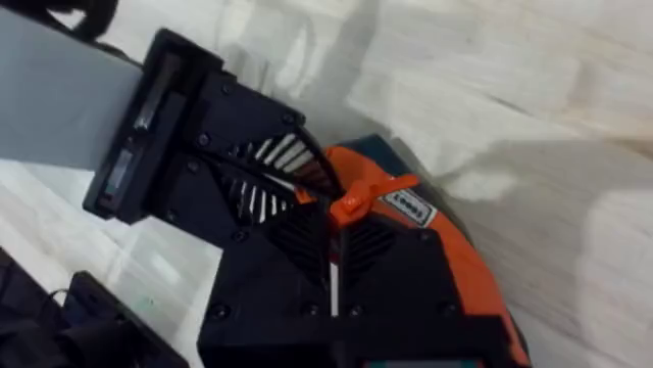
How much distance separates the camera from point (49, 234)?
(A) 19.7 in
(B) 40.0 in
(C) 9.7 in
(A) 19.7 in
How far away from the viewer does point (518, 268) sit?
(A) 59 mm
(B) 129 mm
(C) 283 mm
(C) 283 mm
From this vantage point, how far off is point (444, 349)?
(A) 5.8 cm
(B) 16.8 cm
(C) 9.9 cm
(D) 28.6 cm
(C) 9.9 cm
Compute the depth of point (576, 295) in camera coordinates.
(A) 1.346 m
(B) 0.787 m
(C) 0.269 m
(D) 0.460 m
(C) 0.269 m
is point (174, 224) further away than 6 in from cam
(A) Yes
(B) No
(A) Yes
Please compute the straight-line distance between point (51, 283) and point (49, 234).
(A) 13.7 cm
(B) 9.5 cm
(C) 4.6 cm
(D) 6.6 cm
(D) 6.6 cm
